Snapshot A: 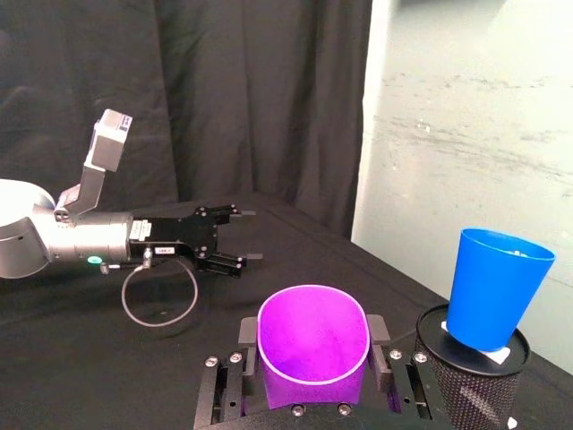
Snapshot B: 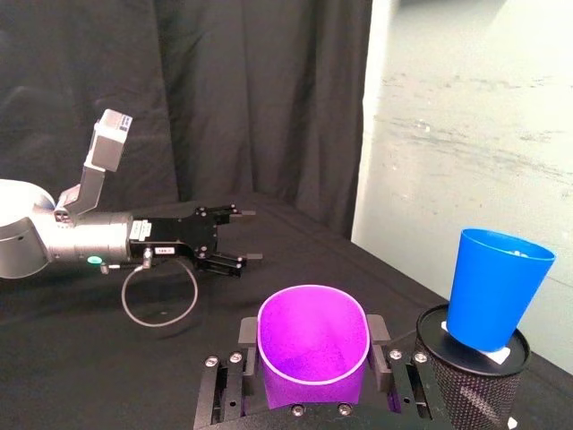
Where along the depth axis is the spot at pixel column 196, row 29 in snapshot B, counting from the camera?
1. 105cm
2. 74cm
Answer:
2. 74cm
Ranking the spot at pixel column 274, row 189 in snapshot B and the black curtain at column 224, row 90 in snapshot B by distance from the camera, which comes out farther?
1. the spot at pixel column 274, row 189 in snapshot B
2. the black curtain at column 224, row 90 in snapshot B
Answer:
1. the spot at pixel column 274, row 189 in snapshot B
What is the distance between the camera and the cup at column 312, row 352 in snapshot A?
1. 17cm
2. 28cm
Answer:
1. 17cm
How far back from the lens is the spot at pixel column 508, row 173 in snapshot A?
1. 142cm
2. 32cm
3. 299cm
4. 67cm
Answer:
4. 67cm
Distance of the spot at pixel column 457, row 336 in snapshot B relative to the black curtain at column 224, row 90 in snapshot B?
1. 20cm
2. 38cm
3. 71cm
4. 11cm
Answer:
3. 71cm
